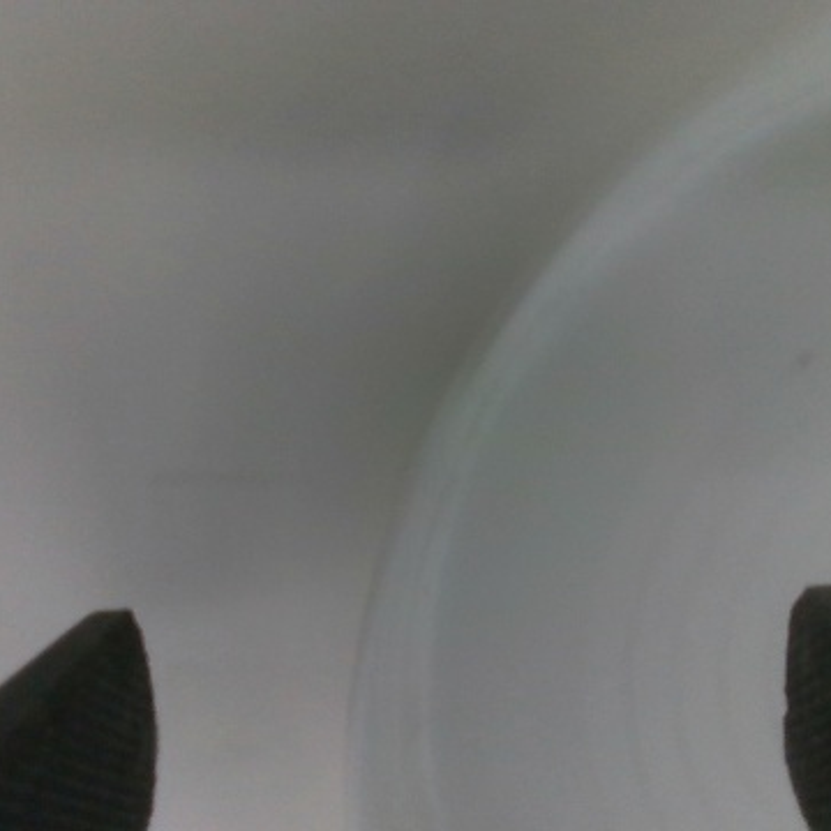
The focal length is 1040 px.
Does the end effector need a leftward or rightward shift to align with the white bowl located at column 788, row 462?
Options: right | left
right
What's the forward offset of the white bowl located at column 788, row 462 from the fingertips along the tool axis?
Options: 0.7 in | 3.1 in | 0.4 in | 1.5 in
1.5 in
